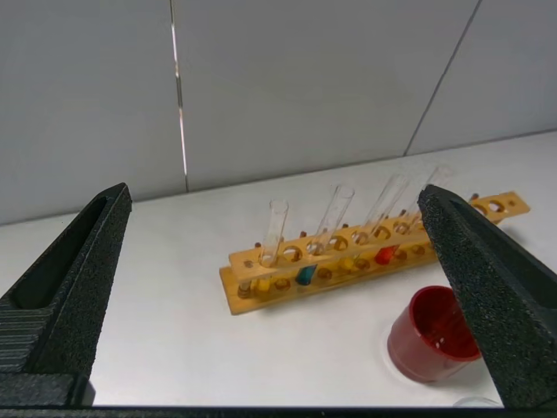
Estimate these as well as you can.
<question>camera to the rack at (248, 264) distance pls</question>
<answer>Depth: 0.417 meters.</answer>
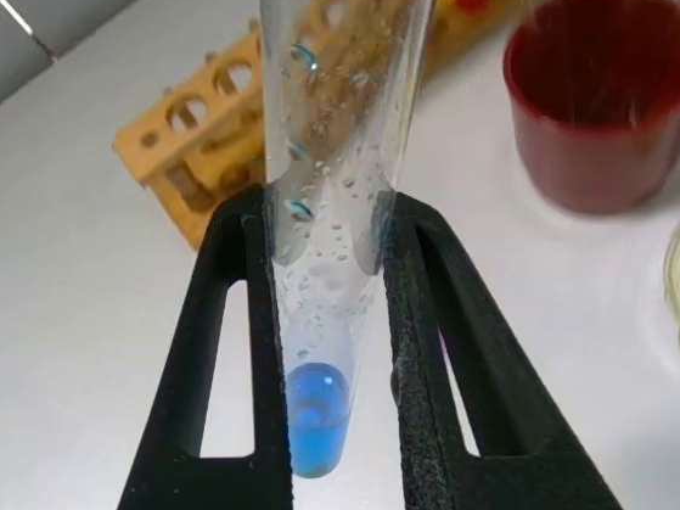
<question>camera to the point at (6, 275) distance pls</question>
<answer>Depth: 0.497 meters.</answer>
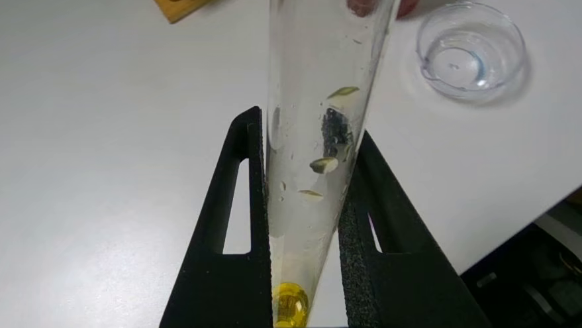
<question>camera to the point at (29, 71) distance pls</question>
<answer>Depth: 0.436 meters.</answer>
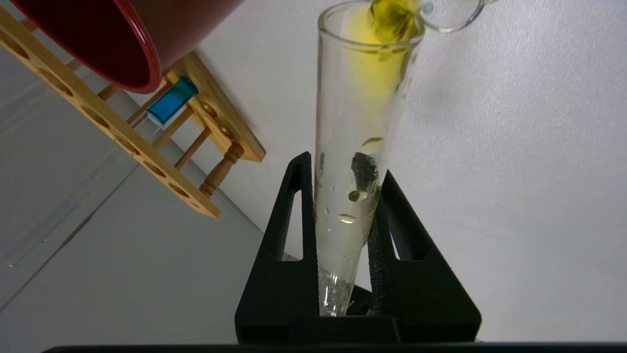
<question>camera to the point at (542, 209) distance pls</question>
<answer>Depth: 0.193 meters.</answer>
